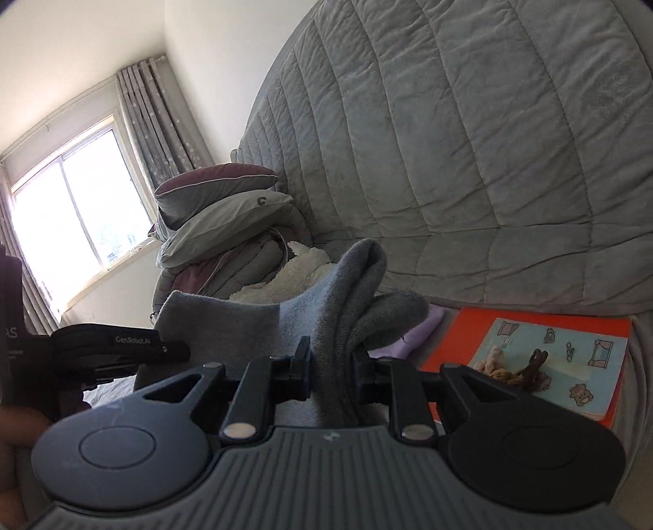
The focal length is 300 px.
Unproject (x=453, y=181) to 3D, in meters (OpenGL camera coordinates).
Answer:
(0.175, 0.126, -0.390)

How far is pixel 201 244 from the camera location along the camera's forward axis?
0.72 meters

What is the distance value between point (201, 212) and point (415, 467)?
0.84 m

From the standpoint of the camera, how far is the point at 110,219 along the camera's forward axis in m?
2.26

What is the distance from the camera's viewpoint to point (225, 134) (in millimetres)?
1772

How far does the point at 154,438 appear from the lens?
48 millimetres

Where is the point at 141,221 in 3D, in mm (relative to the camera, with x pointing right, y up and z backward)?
(-1747, 451, -2422)

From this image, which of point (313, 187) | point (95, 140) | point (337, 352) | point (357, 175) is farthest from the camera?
point (95, 140)

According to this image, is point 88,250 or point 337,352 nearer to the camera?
point 337,352

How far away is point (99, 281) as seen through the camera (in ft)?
7.09

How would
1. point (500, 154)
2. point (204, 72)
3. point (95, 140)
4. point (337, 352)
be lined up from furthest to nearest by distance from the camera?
point (95, 140) > point (204, 72) > point (500, 154) > point (337, 352)

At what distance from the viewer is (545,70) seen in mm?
203

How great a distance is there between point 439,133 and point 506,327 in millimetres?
274

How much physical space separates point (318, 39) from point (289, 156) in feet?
1.32

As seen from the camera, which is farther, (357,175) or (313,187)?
(313,187)

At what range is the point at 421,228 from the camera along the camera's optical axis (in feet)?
1.64

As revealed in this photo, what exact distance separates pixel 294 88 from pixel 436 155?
0.53m

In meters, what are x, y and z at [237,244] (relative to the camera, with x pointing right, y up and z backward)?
(-0.270, 0.076, -0.863)

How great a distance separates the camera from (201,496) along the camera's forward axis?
0.120ft

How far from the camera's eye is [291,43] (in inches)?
26.10

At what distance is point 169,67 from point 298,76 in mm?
2535

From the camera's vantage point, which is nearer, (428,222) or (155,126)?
(428,222)

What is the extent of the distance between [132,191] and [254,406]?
3027 mm
